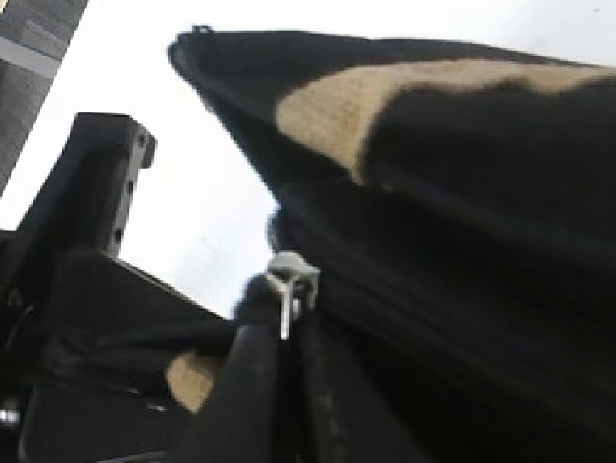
**Please identify which of the point at (112, 260) and the point at (255, 137) is nearest the camera.**
The point at (255, 137) is in front.

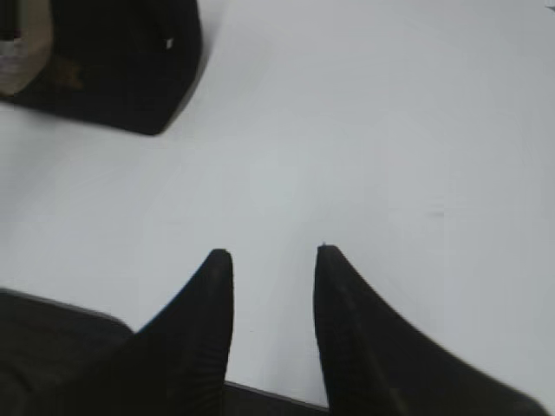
**Please identify which of the point at (359, 331) and the point at (107, 269) is nearest the camera.**
The point at (359, 331) is in front.

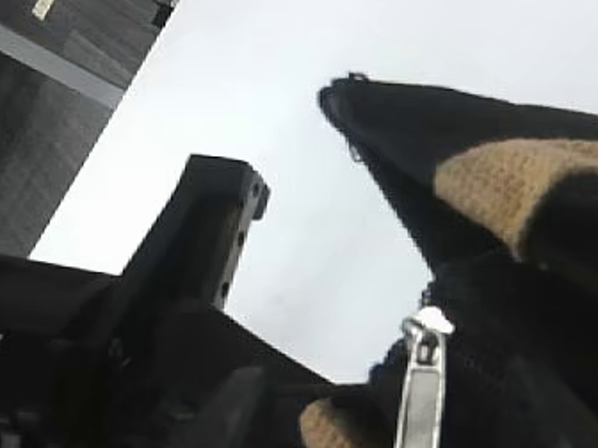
**Please identify which of the point at (415, 374) and the point at (323, 315) is nearest the camera.**
The point at (415, 374) is in front.

